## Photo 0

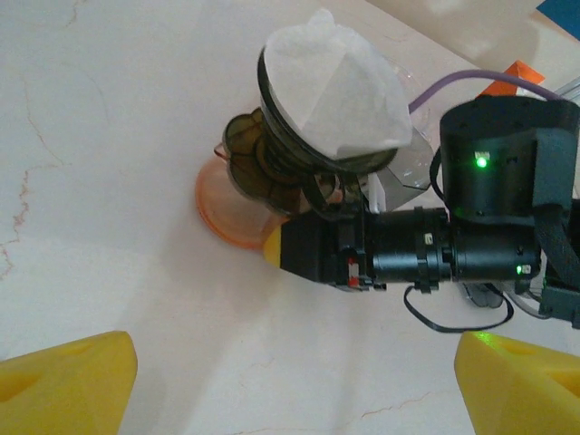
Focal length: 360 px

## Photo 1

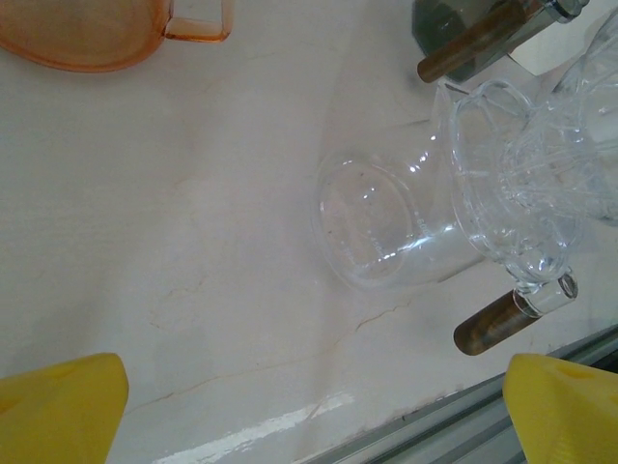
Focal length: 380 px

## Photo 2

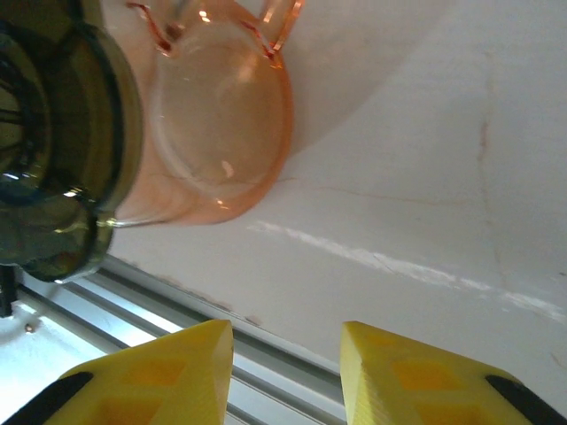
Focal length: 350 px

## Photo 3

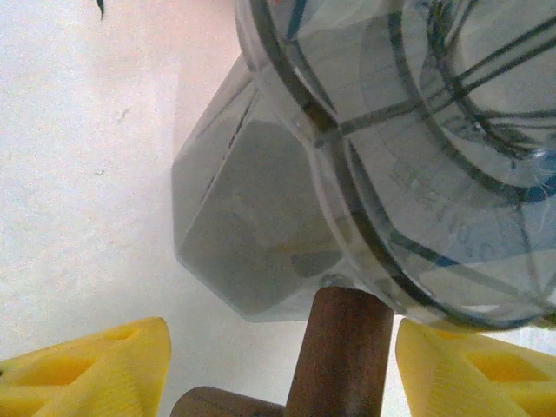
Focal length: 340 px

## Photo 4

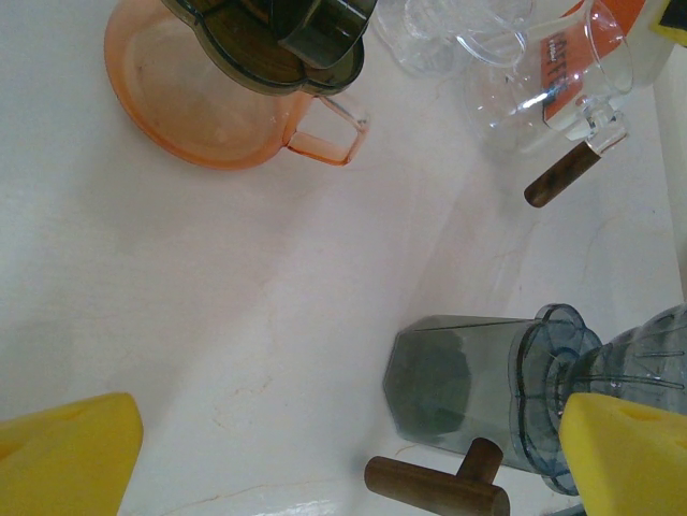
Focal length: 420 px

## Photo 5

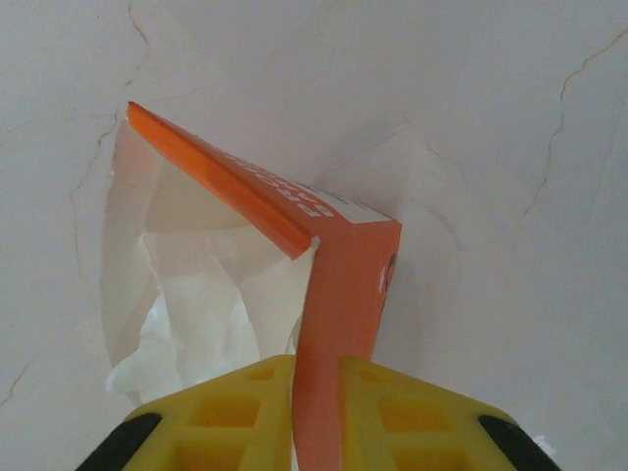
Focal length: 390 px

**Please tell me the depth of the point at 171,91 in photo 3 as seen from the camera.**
Approximately 14.4 cm.

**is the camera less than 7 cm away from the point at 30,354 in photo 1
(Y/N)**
N

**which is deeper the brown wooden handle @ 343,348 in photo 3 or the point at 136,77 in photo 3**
the point at 136,77 in photo 3

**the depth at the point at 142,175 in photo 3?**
I'd estimate 12.9 cm.

